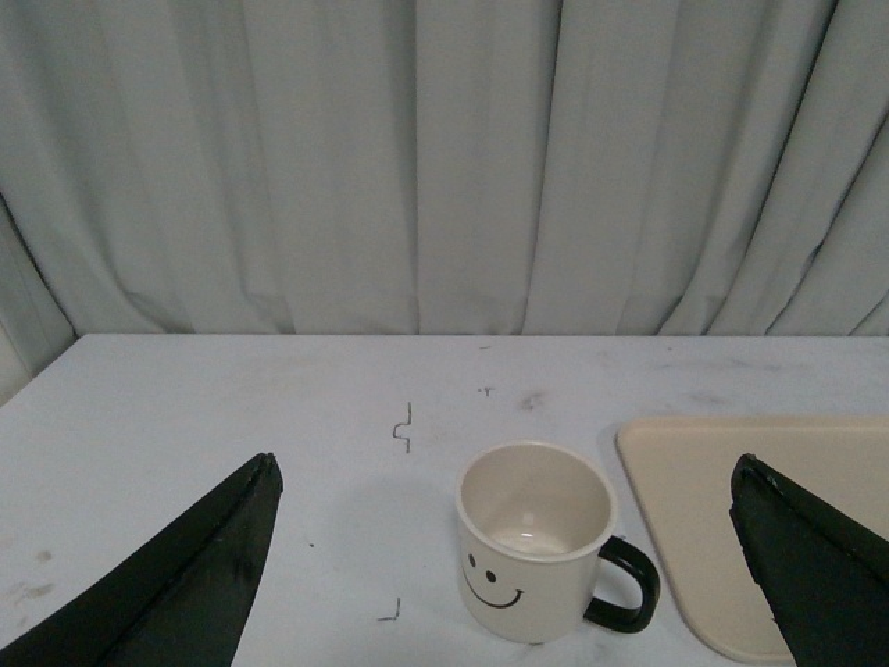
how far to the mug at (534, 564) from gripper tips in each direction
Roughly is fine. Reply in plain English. Should be 38 millimeters to the right, 176 millimeters down and 114 millimeters forward.
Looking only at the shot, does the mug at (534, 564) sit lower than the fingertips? Yes.
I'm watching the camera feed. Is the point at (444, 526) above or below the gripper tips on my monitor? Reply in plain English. In the picture, the point at (444, 526) is below the gripper tips.
